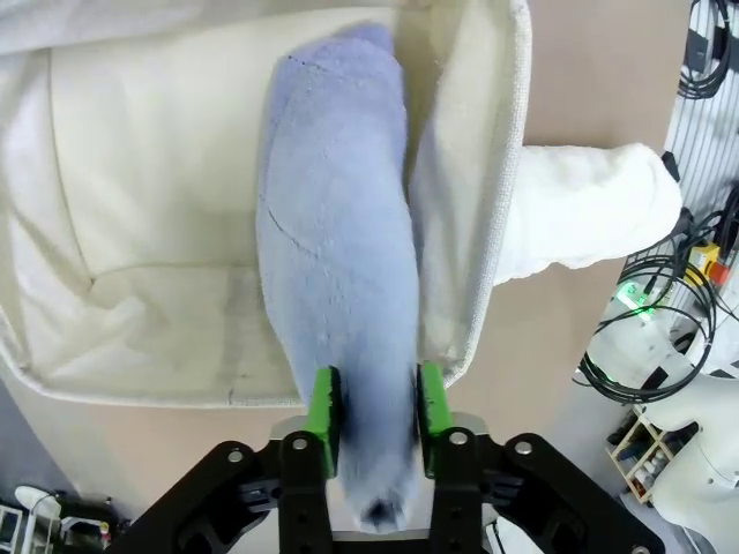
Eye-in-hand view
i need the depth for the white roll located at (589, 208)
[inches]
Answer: 10.2
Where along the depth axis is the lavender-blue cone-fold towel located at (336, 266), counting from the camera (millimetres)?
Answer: 165
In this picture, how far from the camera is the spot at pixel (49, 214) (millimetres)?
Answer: 232
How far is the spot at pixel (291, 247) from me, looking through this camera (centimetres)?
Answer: 18.1
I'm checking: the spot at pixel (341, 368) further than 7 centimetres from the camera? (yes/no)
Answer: Yes
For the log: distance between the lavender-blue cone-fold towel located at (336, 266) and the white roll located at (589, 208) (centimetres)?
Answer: 19.6
